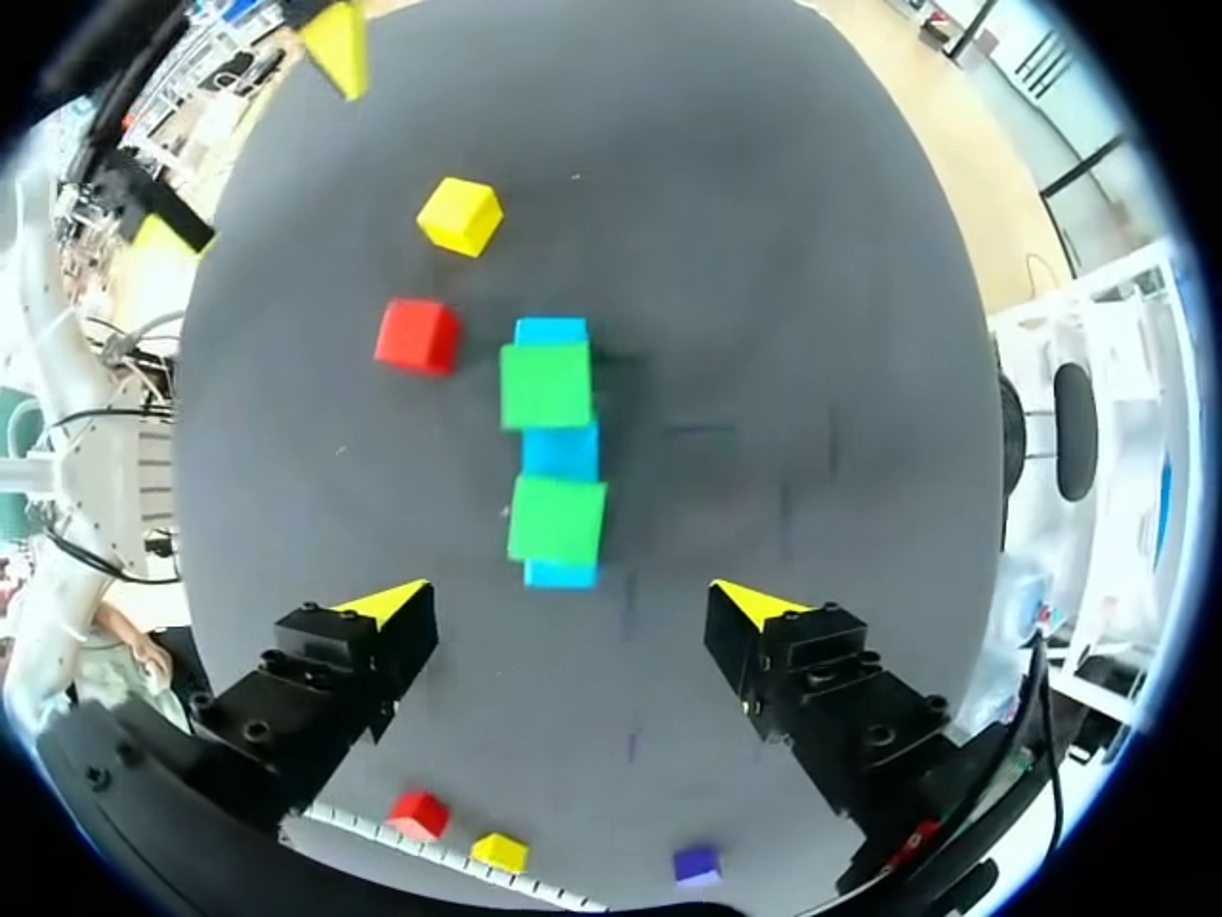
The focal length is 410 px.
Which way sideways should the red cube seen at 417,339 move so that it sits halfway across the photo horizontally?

right

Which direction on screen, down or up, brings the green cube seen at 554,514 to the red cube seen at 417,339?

up

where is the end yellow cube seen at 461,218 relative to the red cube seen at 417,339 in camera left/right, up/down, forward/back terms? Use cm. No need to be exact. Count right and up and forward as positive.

(2, 6, 0)

